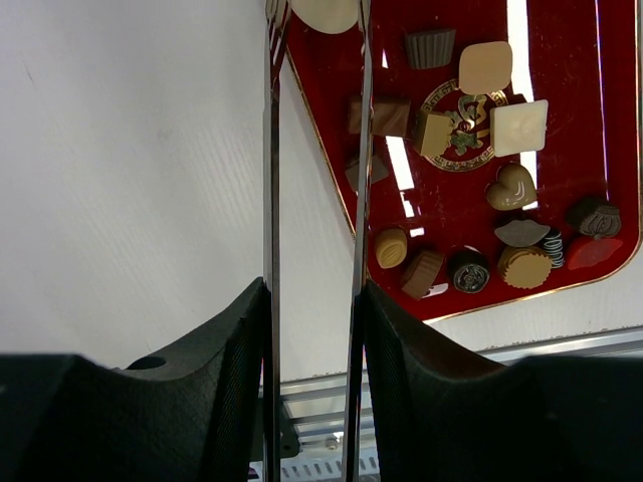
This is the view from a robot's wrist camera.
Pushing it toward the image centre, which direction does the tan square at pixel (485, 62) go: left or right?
Left.
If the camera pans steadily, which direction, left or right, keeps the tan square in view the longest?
Right.
